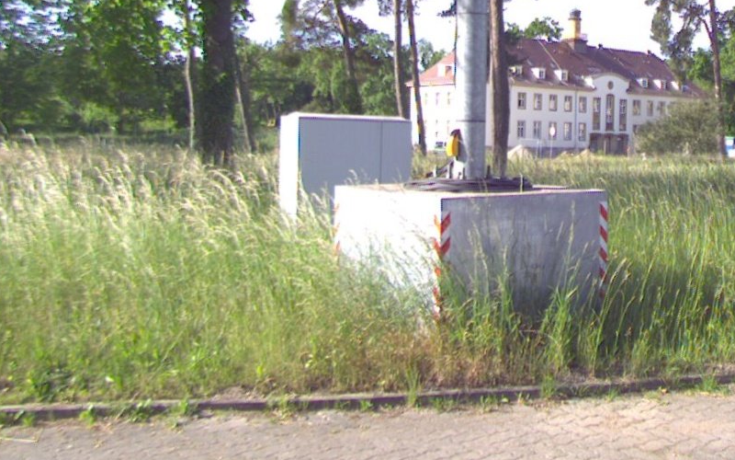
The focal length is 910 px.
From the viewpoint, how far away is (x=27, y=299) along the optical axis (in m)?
6.02

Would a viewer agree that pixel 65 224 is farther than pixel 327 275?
Yes

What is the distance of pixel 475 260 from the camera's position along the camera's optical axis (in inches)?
222

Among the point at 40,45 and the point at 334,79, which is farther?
the point at 334,79

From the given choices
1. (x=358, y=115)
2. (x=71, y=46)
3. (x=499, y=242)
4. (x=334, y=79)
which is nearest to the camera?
(x=499, y=242)

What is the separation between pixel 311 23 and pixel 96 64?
42482 mm

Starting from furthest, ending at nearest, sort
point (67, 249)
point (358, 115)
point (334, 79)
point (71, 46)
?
1. point (334, 79)
2. point (71, 46)
3. point (358, 115)
4. point (67, 249)

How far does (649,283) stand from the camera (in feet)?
21.0

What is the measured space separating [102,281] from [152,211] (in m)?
0.90

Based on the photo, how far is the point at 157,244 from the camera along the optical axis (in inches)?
255

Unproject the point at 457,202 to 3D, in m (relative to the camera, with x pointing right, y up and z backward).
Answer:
(0.55, 0.16, -5.57)

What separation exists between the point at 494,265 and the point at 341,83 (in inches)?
2069

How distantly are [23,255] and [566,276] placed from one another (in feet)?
11.5

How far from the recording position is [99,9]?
709 inches

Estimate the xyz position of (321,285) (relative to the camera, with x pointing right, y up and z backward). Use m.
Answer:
(-0.26, -0.32, -5.75)

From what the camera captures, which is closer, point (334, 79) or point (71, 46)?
point (71, 46)

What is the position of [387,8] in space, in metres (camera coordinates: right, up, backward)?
(1.31, 13.31, -56.92)

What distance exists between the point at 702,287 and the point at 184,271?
3.53 metres

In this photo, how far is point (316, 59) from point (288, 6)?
531 cm

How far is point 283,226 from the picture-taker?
684 cm

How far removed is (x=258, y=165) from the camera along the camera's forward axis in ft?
30.8

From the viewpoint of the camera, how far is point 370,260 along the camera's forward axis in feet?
19.5

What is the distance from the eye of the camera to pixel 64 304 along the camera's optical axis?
6.05 metres
